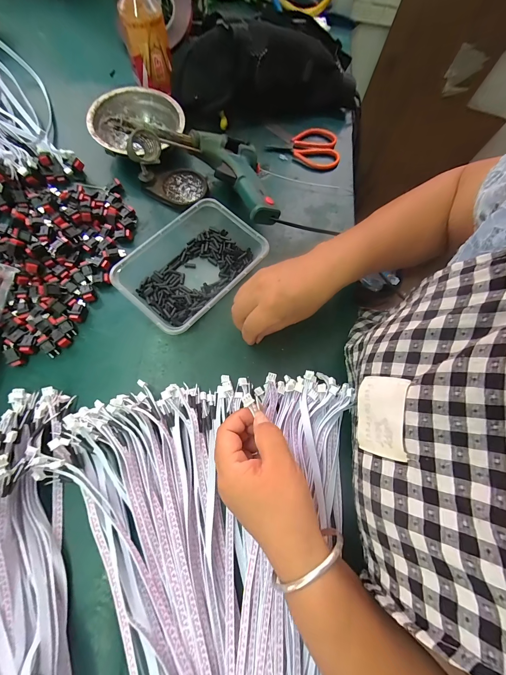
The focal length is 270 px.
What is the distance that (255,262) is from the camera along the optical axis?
12.69 inches

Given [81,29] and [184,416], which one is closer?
[184,416]

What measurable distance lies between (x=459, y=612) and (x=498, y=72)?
33.44 inches

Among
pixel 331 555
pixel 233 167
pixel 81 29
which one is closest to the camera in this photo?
pixel 331 555

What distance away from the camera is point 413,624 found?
0.529 ft

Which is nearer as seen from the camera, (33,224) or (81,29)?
(33,224)

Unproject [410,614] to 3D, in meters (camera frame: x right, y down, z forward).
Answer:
(0.097, 0.172, 0.166)

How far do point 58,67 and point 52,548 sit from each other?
73.5 centimetres

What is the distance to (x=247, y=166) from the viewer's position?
35.7cm

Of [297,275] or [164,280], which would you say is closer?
[297,275]

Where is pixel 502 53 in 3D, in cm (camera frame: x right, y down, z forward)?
(46.6, -52.9, 50.0)

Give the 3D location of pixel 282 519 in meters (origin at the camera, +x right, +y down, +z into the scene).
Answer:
(0.020, 0.125, 0.185)

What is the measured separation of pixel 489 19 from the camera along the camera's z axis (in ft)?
1.613

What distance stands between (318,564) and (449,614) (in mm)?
72

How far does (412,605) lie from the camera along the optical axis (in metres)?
0.162

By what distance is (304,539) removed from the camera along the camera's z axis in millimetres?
184

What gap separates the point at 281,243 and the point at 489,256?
24.2 centimetres

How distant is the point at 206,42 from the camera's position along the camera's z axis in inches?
14.17

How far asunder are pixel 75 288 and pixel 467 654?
429 mm

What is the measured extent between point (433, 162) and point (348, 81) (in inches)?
19.91

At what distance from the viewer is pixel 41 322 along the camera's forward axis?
11.79 inches

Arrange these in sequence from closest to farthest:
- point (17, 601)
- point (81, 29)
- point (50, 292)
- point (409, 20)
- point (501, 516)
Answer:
1. point (501, 516)
2. point (17, 601)
3. point (50, 292)
4. point (409, 20)
5. point (81, 29)

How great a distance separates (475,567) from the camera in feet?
0.461
